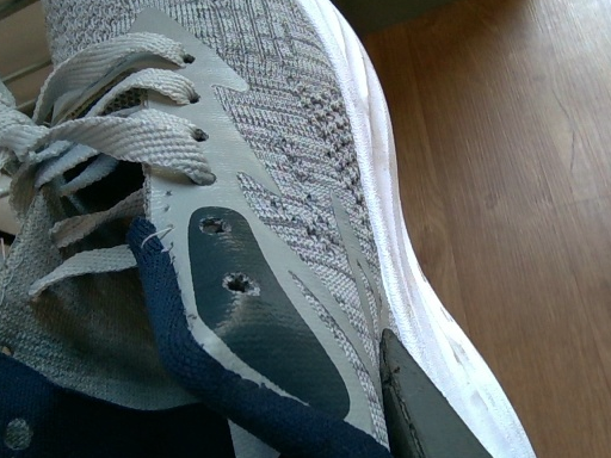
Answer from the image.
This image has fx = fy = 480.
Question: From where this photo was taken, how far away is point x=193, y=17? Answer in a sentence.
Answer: I'd say 0.128 metres.

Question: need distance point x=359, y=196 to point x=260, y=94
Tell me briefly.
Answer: About 0.033 metres apart.

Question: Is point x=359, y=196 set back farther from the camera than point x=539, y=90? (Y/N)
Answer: N

